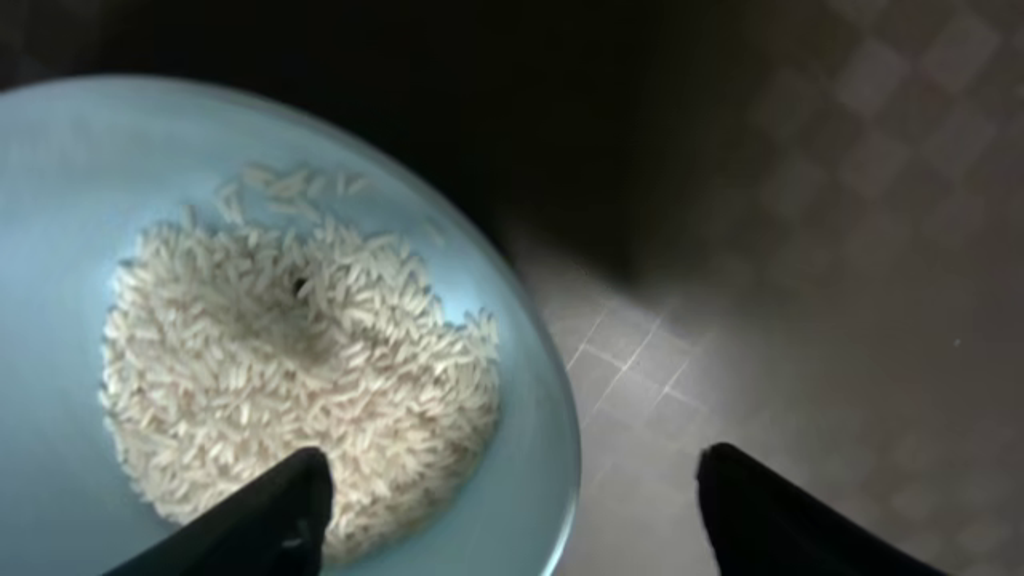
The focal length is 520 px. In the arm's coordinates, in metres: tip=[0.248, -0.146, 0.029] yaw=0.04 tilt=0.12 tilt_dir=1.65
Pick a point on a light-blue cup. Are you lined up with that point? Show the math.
Light-blue cup: pixel (122, 146)
Going straight down, the gripper lands at: (511, 405)
Error right in the image ≈ -0.061 m
Error up in the image ≈ 0.056 m
Image right, in the arm's axes = (cos(yaw), sin(yaw)) = (cos(0.04), sin(0.04)) = (0.999, 0.040)
Image up, in the arm's axes = (-sin(yaw), cos(yaw)) = (-0.040, 0.999)
Move = error right * image right + error up * image up = -0.061 * (0.999, 0.040) + 0.056 * (-0.040, 0.999) = (-0.063, 0.054) m
New position = tip + move = (0.248, -0.146) + (-0.063, 0.054) = (0.185, -0.092) m
Distance to move = sqrt((-0.063)^2 + 0.054^2) = 0.083 m
Lined up (within 0.02 m)? 0.083 >= 0.02, so no
